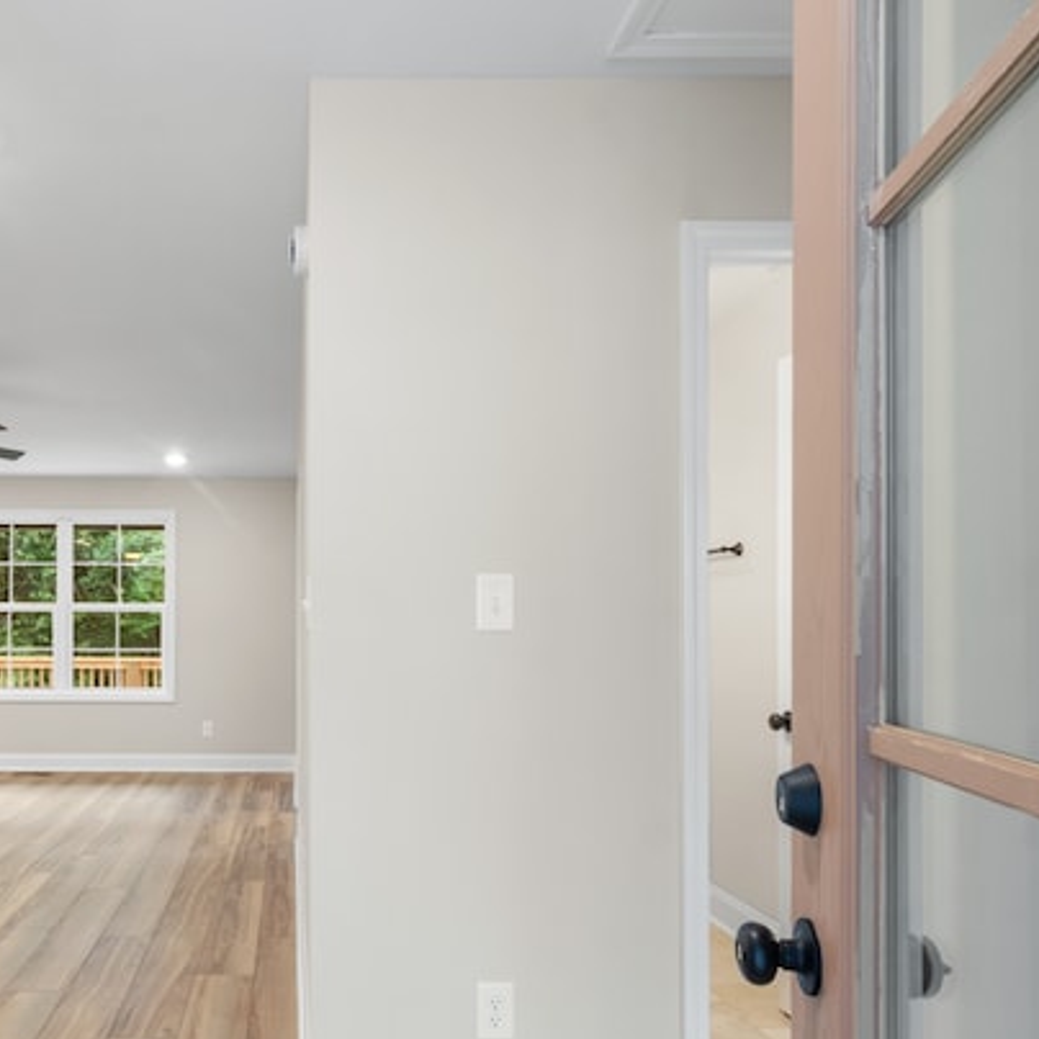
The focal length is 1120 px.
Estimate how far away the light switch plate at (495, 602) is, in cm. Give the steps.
Edges: (494, 572), (494, 632)
Physical size: about 12.7 cm
Apparent size = 632 - 572 = 60 px
Depth = focal length * physical size / apparent size = 1120 * 12.7 / 60 = 237.1 cm
